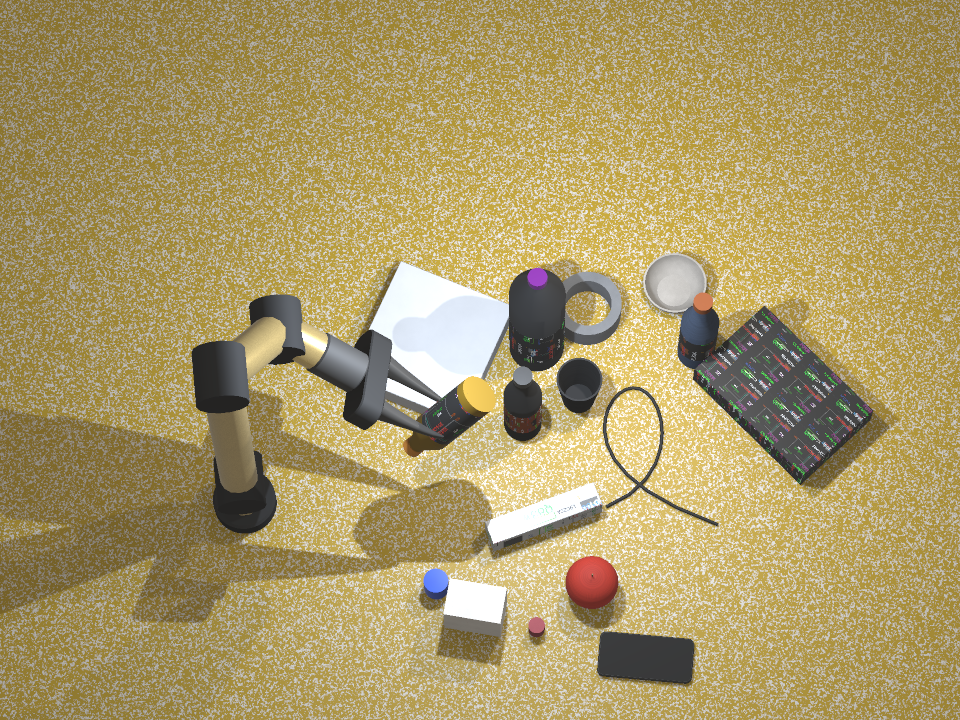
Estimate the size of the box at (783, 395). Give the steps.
Real size ≈ 24.9 cm
Edge pixels: (727, 340), (838, 449)
Size in pixels = sqrt((838 - 727)^2 + (449 - 340)^2) = 156 px
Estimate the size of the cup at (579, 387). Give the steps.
Real size ≈ 8.5 cm
Edge pixels: (579, 358), (579, 412)
Size in pixels = 412 - 358 = 54 px
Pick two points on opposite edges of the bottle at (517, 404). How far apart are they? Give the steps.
Real size ≈ 5.7 cm
Edge pixels: (504, 404), (541, 404)
Size in pixels = 541 - 504 = 37 px
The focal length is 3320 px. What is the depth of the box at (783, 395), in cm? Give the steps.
Distance from the camera = focal length * real size / size in pixels = 3320 * 24.9 / 156 = 529.9 cm
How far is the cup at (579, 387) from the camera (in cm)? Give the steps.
Distance from the camera = focal length * real size / size in pixels = 3320 * 8.5 / 54 = 522.6 cm
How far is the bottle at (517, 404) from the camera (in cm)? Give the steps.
Distance from the camera = focal length * real size / size in pixels = 3320 * 5.7 / 37 = 511.5 cm
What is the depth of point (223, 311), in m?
5.34
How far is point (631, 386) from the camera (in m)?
5.29
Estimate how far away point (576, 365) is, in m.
5.23
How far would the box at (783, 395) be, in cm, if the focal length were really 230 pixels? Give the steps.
Distance from the camera = focal length * real size / size in pixels = 230 * 24.9 / 156 = 36.7 cm
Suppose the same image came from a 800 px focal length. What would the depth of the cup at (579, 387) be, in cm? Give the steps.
Distance from the camera = focal length * real size / size in pixels = 800 * 8.5 / 54 = 125.9 cm
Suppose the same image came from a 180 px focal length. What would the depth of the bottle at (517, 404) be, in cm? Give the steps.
Distance from the camera = focal length * real size / size in pixels = 180 * 5.7 / 37 = 27.7 cm
